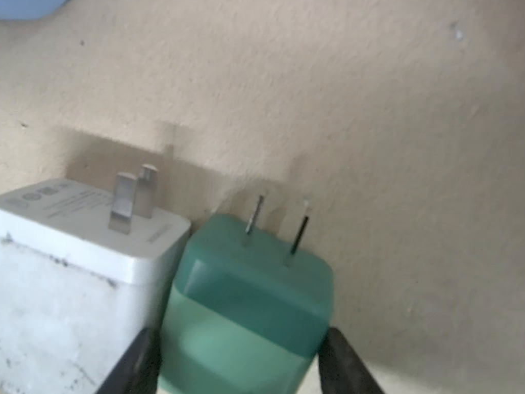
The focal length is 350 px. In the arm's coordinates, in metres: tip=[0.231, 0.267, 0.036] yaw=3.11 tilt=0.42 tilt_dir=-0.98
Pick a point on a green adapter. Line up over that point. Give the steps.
Green adapter: at (248, 315)
Going straight down, the gripper lands at: (236, 353)
Offset right in the picture ≈ 0.005 m
Offset up in the picture ≈ 0.014 m
Picture right, in the arm's axes = (cos(yaw), sin(yaw)) = (cos(3.11), sin(3.11)) = (-1.000, 0.032)
Picture up, in the arm's axes = (-sin(yaw), cos(yaw)) = (-0.032, -1.000)
Move = offset right × picture right + offset up × picture up = 0.005 × (-1.000, 0.032) + 0.014 × (-0.032, -1.000) = (-0.005, -0.014) m
New position = tip + move = (0.231, 0.267) + (-0.005, -0.014) = (0.226, 0.253) m
Distance to move = √((-0.005)² + (-0.014)²) = 0.015 m
Lined up before moving (within 0.02 m)? 0.015 < 0.02, so yes
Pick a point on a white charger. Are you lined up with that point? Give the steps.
White charger: at (84, 248)
Going straight down, the gripper lands at: (236, 353)
Offset right in the picture ≈ -0.038 m
Offset up in the picture ≈ 0.028 m
Picture right, in the arm's axes = (cos(yaw), sin(yaw)) = (cos(3.11), sin(3.11)) = (-1.000, 0.032)
Picture up, in the arm's axes = (-sin(yaw), cos(yaw)) = (-0.032, -1.000)
Move = offset right × picture right + offset up × picture up = -0.038 × (-1.000, 0.032) + 0.028 × (-0.032, -1.000) = (0.037, -0.029) m
New position = tip + move = (0.231, 0.267) + (0.037, -0.029) = (0.268, 0.238) m
Distance to move = √(0.037² + (-0.029)²) = 0.047 m
Lined up (within 0.02 m)? 0.047 ≥ 0.02, so no
